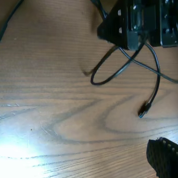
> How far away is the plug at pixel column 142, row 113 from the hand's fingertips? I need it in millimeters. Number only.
285
